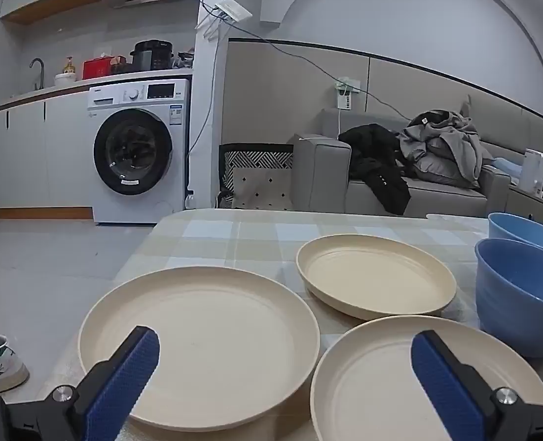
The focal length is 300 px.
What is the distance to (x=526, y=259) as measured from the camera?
0.33 metres

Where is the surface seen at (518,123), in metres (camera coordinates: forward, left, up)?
(2.495, -2.796, 1.196)

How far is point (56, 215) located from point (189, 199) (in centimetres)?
126.2

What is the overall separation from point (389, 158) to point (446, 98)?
1125 mm

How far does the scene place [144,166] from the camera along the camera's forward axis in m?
2.11

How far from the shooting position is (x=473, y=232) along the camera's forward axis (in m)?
0.69

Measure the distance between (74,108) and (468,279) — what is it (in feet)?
8.44

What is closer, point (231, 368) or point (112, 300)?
point (231, 368)

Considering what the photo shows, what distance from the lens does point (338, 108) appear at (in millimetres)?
2390

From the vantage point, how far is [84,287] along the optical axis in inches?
52.81

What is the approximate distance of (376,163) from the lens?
1967 millimetres

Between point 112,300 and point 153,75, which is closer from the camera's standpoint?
point 112,300

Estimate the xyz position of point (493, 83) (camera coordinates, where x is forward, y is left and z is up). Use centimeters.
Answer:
(235.1, -233.7, 153.4)

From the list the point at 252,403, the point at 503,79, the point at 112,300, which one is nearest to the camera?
the point at 252,403

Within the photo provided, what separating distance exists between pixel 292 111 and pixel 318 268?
2.21 meters

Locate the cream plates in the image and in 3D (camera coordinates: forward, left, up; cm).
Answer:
(199, 341), at (28.7, 7.4, -12.2)

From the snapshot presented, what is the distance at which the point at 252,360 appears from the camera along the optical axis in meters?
0.27

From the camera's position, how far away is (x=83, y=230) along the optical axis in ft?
6.81
